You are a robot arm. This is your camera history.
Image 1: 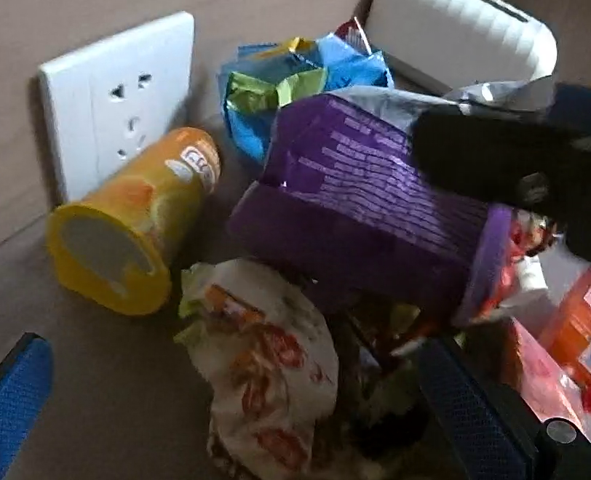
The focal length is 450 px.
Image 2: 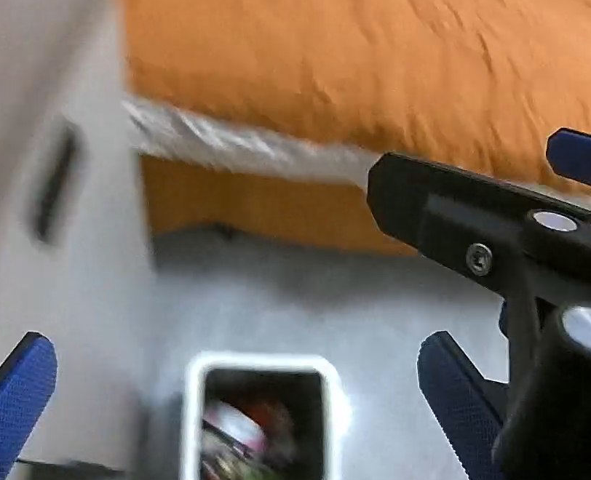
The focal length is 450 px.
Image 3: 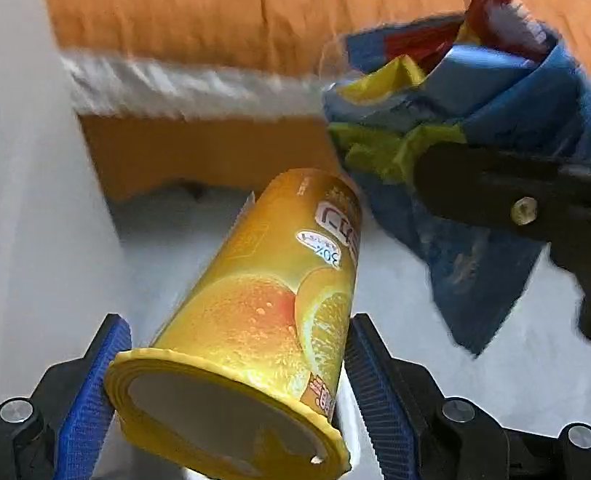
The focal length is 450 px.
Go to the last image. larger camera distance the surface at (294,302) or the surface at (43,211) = The surface at (43,211).
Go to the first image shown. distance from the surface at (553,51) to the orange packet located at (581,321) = 26.5 cm.
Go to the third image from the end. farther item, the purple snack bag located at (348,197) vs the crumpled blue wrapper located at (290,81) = The crumpled blue wrapper.
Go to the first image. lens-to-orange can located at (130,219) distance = 15.3 cm.
